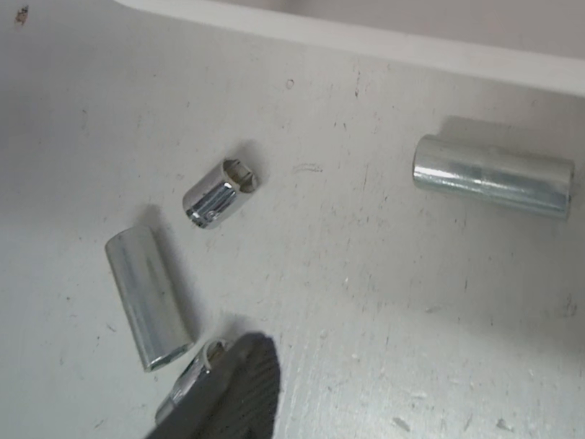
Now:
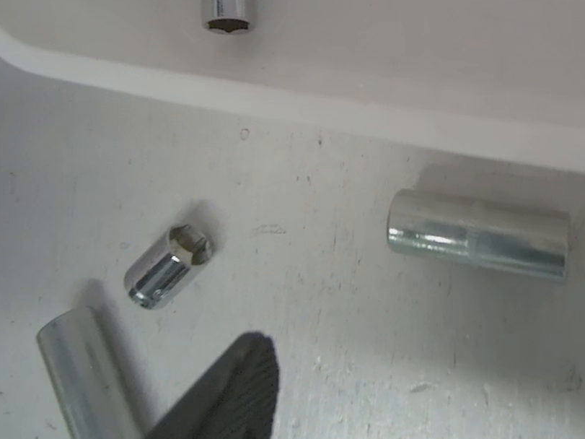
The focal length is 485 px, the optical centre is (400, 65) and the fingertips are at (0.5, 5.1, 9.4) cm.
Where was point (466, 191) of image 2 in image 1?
[483, 140]
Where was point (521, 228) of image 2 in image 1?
[530, 170]
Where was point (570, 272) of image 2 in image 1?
[572, 214]
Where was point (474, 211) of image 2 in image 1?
[489, 154]
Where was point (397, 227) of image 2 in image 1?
[421, 166]
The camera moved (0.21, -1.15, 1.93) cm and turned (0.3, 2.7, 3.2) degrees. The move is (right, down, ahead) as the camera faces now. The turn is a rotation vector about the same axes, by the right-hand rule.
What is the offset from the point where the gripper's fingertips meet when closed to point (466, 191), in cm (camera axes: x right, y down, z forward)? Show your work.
Match in image 1: (483, 140)
Lens distortion: small
Corrected for the turn = (483, 140) rotated by (-0.3, -2.7, -3.2) degrees = (464, 138)
Parallax in y = 138 − 191 = -53 px
Pixels from centre = 138 − 65 = 73 px
Depth = (focal length × move down − pixels from centre × move ahead) / parallax = (485 × (-1.15) − 73 × 1.93) / (-53) = (-557.75 − 140.89) / (-53) = -698.64 / (-53) = 13.2 cm
Right of the camera ≈ 1.8 cm
Down from the camera ≈ 3.2 cm
Offset = (right, down, depth) − fingertips = (1.8, 3.2, 13.2) − (0.5, 5.1, 9.4) = (1.3, -1.9, 3.8) cm
Between the fingers? no
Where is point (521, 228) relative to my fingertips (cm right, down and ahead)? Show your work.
Match in image 1: (530, 170)
Lens distortion: small
Corrected for the turn = (530, 170) rotated by (-0.3, -2.7, -3.2) degrees = (512, 165)
Parallax in y = 165 − 228 = -63 px
Pixels from centre = 165 − 65 = 100 px
Depth = (focal length × move down − pixels from centre × move ahead) / parallax = (485 × (-1.15) − 100 × 1.93) / (-63) = (-557.75 − 193) / (-63) = -750.75 / (-63) = 11.9 cm
Right of the camera ≈ 3.0 cm
Down from the camera ≈ 3.7 cm
Offset = (right, down, depth) − fingertips = (3.0, 3.7, 11.9) − (0.5, 5.1, 9.4) = (2.5, -1.4, 2.5) cm
Between the fingers? no
